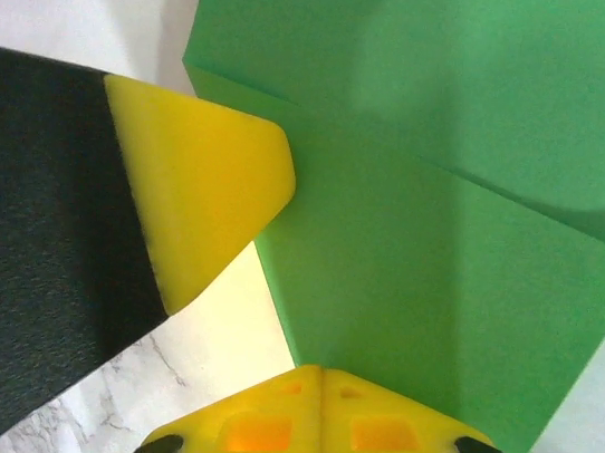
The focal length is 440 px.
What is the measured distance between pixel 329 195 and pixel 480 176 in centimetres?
2.9

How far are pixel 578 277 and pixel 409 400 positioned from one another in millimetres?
34

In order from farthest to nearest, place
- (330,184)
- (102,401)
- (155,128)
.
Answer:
1. (102,401)
2. (330,184)
3. (155,128)

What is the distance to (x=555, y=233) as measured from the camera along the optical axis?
0.064m

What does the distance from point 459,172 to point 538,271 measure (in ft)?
0.065

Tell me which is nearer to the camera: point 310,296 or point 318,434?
point 318,434

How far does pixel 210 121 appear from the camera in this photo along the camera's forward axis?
70 millimetres

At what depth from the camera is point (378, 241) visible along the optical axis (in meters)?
0.082

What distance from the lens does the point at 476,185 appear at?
0.070 meters

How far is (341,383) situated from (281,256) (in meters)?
0.029

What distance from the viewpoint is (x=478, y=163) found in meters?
0.070

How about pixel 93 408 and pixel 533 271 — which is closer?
pixel 533 271

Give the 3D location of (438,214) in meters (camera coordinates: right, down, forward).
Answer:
(0.023, -0.002, 0.075)

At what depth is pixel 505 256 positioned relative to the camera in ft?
0.225

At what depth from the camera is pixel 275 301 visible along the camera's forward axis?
10.0 centimetres

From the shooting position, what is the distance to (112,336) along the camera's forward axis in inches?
2.48

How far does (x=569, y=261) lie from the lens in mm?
63

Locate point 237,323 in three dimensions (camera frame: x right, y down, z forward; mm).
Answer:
(-16, 24, 110)

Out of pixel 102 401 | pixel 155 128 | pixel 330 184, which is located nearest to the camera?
pixel 155 128

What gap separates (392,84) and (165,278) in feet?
0.163

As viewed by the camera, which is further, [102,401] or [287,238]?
[102,401]

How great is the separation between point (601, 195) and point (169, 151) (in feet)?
0.204

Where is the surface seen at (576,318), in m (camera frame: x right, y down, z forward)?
(0.041, 0.014, 0.064)
